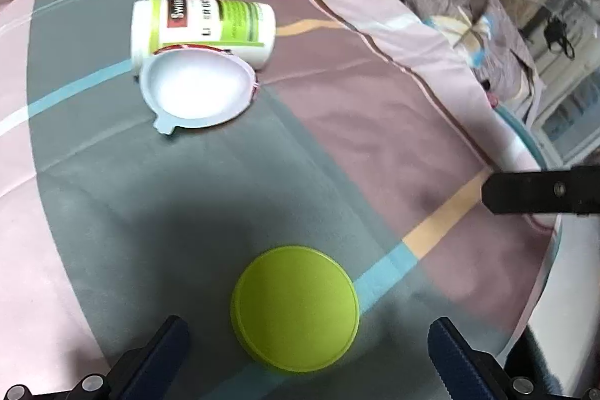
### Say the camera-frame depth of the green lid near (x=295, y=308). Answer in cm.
12 centimetres.

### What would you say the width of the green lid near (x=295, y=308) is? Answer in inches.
2 inches.

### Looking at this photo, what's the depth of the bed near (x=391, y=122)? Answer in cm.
20 centimetres.

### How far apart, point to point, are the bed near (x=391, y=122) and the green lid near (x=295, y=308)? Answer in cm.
15 centimetres.

